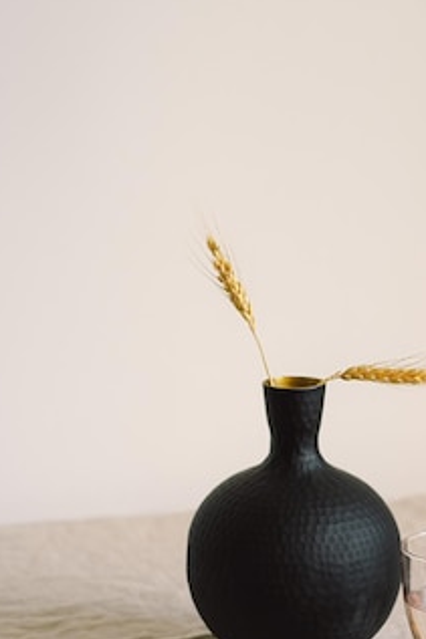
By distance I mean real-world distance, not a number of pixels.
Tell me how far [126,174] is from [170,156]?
0.05m

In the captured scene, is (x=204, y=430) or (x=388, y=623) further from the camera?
(x=204, y=430)

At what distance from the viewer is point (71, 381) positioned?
5.24 feet

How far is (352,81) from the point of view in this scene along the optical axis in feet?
5.33

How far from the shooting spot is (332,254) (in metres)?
1.65

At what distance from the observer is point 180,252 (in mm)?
1595

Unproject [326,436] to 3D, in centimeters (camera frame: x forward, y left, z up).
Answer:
(168, -13, -13)

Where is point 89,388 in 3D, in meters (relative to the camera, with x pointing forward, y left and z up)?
(1.60, 0.13, -0.07)

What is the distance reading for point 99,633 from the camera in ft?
4.03

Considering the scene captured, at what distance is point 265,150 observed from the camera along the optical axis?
161cm

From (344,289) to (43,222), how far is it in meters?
0.35

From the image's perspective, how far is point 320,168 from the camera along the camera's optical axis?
5.34ft

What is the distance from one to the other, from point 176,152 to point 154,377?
0.25 m

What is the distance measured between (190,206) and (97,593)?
1.50 feet

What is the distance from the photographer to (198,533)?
44.5 inches

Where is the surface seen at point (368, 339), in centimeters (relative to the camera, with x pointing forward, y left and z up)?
(167, -18, -2)

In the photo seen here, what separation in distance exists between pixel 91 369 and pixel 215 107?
0.31 meters

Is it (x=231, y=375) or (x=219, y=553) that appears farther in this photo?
(x=231, y=375)

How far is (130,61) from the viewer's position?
1557 millimetres

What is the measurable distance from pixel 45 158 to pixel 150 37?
17 centimetres
